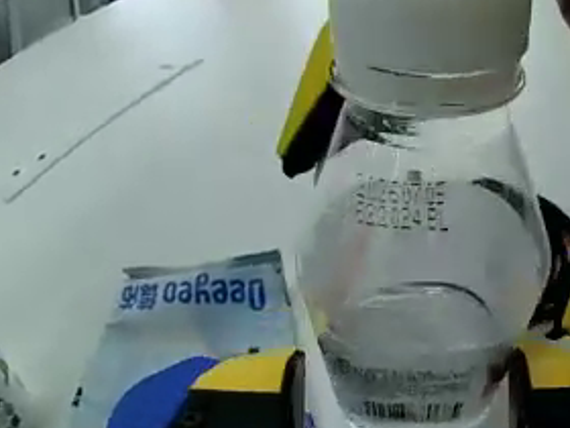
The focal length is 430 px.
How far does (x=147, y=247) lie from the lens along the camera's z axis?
0.28m

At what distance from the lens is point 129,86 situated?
48.6 cm

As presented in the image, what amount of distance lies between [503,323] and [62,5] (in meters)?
1.99

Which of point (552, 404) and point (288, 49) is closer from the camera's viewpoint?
point (552, 404)

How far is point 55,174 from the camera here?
37.1 cm

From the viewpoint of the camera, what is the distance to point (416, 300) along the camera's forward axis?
76mm

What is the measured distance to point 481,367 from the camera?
8.7 cm

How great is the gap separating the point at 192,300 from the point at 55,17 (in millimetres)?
1821

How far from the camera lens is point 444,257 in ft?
0.23

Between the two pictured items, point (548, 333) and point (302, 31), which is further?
point (302, 31)

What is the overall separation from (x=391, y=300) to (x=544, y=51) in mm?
475

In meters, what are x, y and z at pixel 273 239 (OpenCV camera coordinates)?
(-0.007, 0.016, 0.266)

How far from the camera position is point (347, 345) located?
92 millimetres

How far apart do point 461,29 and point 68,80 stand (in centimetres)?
63.7

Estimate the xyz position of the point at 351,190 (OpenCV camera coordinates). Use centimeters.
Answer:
(1.1, -0.4, 7.3)

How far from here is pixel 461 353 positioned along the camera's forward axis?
0.08 metres

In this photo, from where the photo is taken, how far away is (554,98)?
0.33 metres

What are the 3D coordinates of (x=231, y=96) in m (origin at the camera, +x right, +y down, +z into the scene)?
(-0.056, -0.114, 0.417)

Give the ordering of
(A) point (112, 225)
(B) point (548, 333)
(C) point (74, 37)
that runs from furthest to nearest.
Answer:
(C) point (74, 37)
(A) point (112, 225)
(B) point (548, 333)

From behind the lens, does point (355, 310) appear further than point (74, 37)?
No

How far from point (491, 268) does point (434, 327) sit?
0.66 inches

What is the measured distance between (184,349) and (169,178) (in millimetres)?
160

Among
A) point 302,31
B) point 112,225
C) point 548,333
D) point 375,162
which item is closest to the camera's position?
point 375,162
